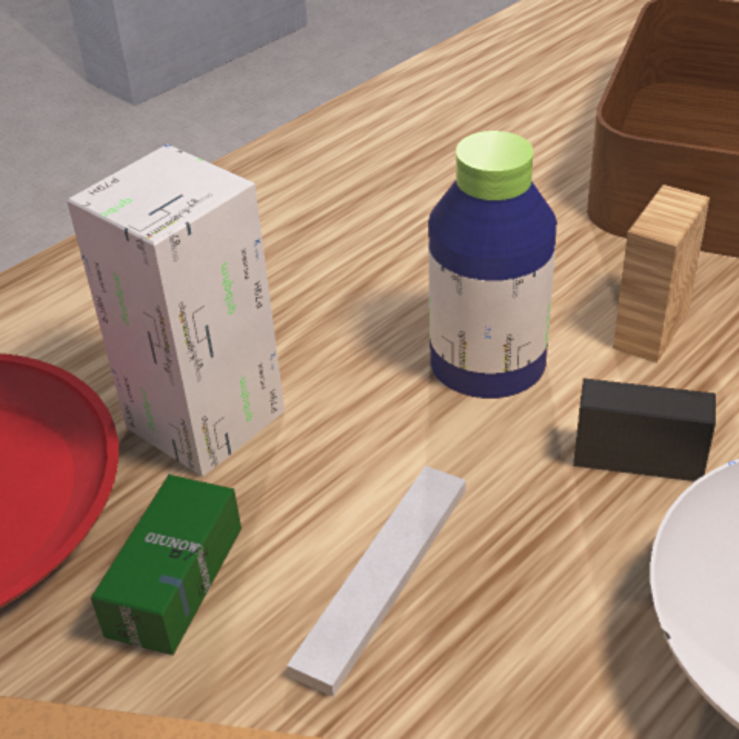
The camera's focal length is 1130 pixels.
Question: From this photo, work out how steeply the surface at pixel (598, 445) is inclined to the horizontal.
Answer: about 90 degrees

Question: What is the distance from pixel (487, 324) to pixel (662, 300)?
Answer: about 8 centimeters

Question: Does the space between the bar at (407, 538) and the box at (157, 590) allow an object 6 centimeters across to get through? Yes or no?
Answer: no

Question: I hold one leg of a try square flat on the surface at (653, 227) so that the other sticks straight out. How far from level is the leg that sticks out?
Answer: about 90 degrees

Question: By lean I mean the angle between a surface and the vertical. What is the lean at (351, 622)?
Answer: about 90 degrees

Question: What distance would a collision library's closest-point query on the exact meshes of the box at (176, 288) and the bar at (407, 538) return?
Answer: about 7 centimeters

